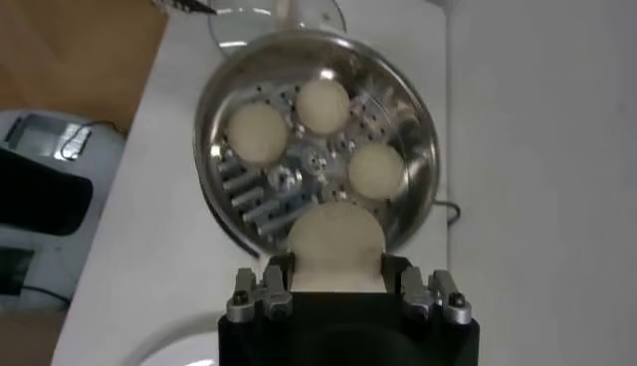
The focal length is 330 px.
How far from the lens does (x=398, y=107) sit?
44.7 centimetres

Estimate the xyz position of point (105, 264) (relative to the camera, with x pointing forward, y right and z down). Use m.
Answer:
(0.472, -0.317, 0.116)

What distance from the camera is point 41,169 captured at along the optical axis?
816 millimetres

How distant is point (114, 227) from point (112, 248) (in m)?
0.031

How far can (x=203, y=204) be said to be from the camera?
531mm

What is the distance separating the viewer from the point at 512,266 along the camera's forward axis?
479 millimetres

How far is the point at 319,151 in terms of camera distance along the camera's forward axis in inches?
17.68

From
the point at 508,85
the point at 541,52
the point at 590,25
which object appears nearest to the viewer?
the point at 590,25

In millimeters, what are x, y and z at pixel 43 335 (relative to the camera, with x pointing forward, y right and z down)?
(964, -830, 450)

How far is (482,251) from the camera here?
1.783 ft

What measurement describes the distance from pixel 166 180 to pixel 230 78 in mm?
231

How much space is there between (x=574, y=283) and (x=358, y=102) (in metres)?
0.360

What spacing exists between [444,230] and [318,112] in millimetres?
363

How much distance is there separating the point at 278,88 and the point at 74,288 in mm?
841

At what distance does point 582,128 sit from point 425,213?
24.6cm

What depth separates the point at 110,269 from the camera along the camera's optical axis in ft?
1.549

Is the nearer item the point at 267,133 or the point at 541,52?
the point at 267,133

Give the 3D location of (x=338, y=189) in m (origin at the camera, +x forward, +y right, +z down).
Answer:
(0.440, 0.022, 0.007)

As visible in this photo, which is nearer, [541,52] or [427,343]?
[427,343]

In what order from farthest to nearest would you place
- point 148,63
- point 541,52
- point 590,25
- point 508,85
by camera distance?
point 148,63, point 508,85, point 541,52, point 590,25

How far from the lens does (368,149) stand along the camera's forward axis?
1.406 feet

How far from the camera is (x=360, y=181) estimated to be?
0.427 m

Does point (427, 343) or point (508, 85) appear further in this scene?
point (508, 85)
